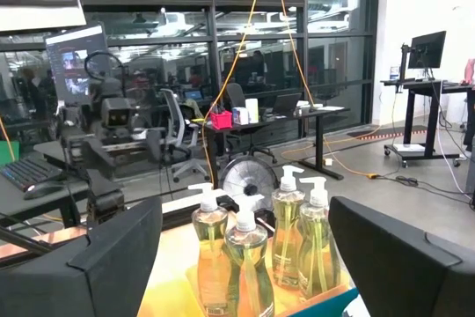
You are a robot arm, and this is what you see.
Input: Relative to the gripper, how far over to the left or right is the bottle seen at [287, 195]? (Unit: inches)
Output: Right 4.4 inches.
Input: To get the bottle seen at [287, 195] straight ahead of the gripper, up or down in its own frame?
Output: Down.
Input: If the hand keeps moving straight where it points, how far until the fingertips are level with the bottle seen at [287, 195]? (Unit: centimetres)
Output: Around 38.0 centimetres.
